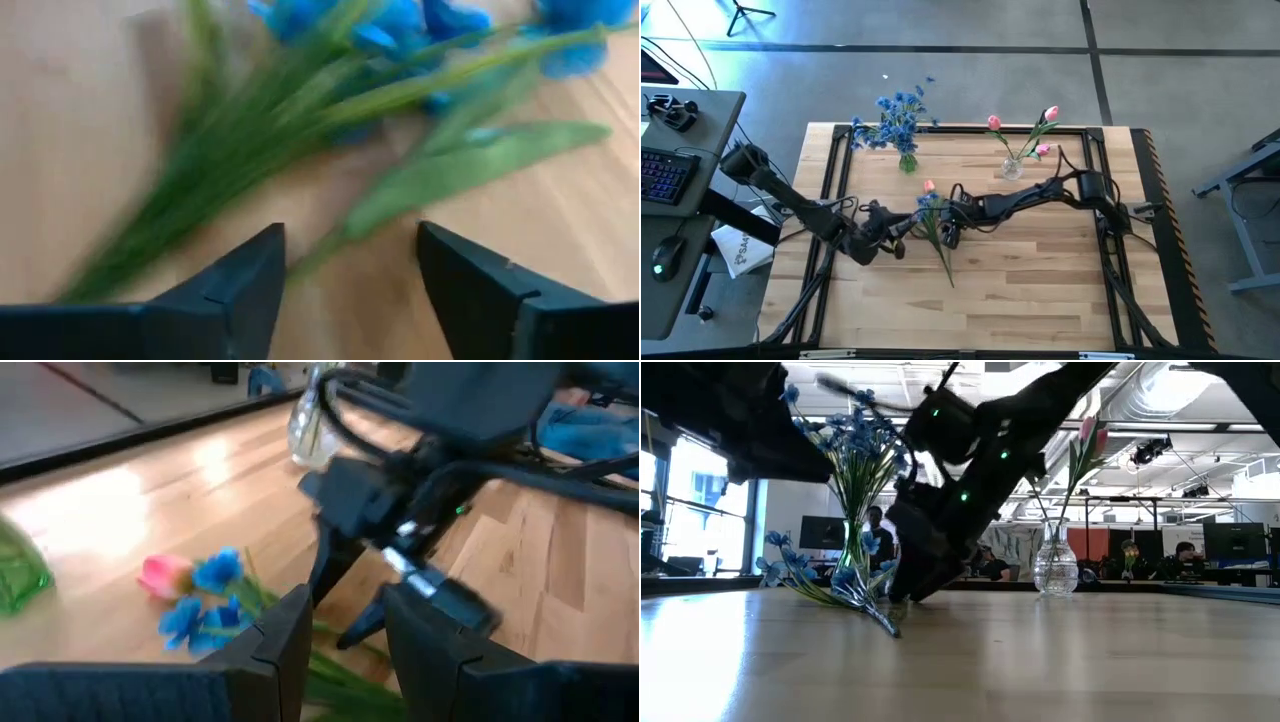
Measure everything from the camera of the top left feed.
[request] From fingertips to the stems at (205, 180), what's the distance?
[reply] 5.6 cm
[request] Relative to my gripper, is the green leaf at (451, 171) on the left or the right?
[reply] right
